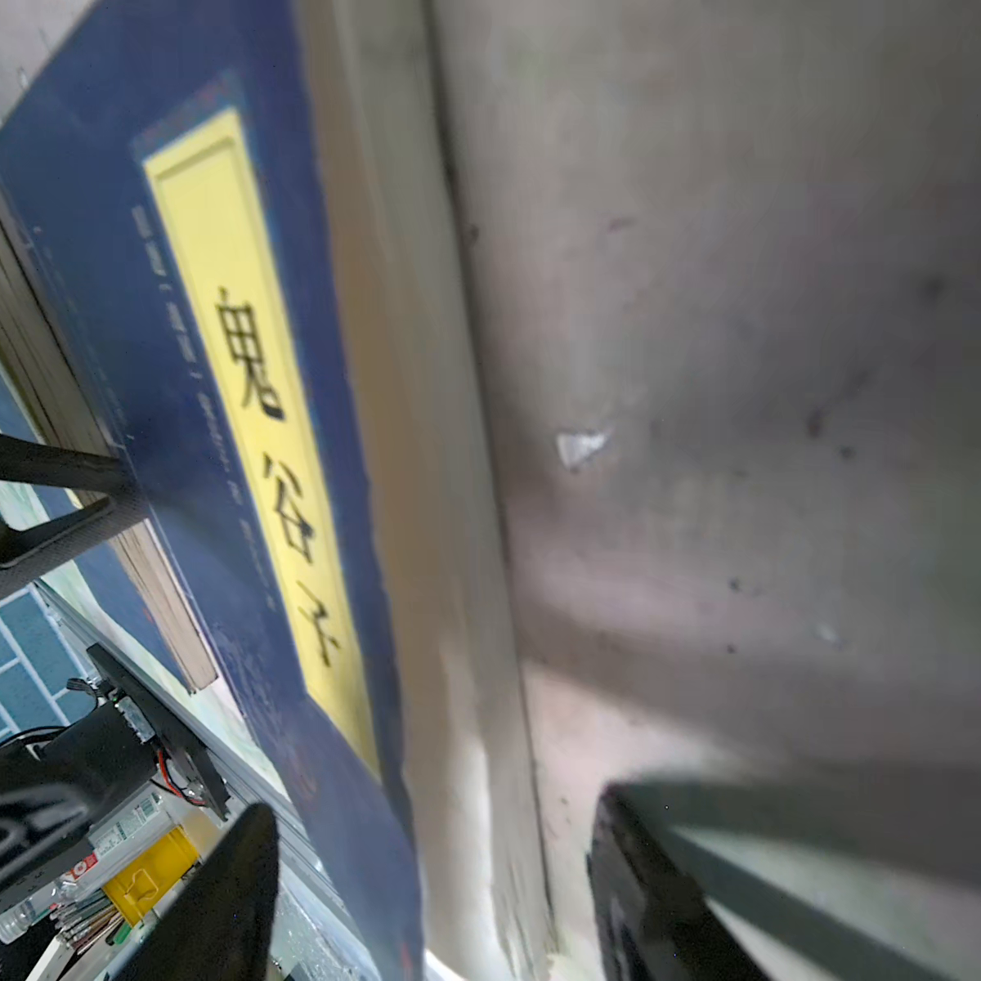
[INFO] the yellow label at (227,271) lateral side relative to the gripper: left
[INFO] jaw tips to the yellow label at (227,271) forward along the gripper's axis (mm): 7
[INFO] EE vertical move in image to aim at the yellow label at (227,271): up
